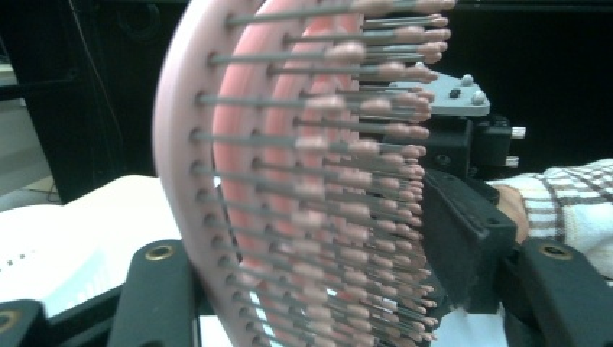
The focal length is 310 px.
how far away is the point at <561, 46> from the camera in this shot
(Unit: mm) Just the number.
910
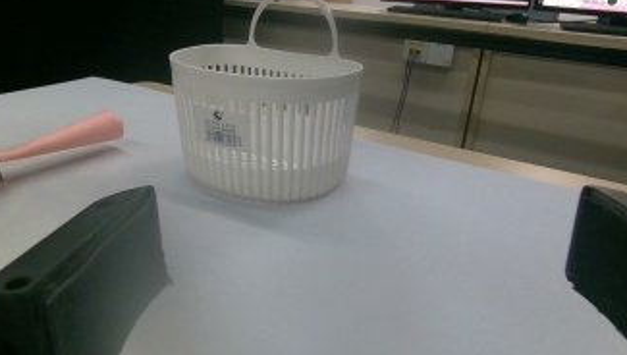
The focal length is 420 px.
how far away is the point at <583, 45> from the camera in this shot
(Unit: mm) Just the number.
1169
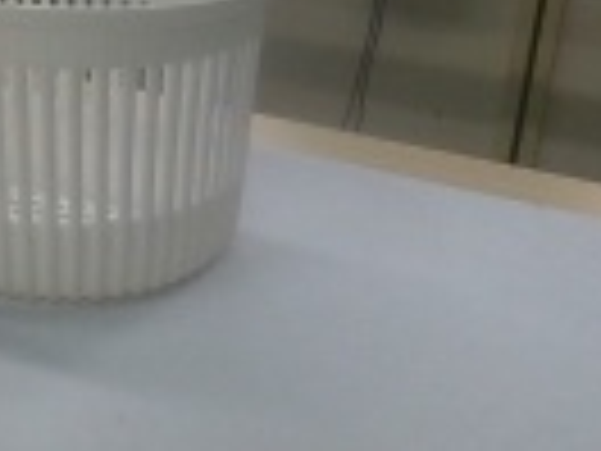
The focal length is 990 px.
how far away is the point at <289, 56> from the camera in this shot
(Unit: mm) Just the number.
1606
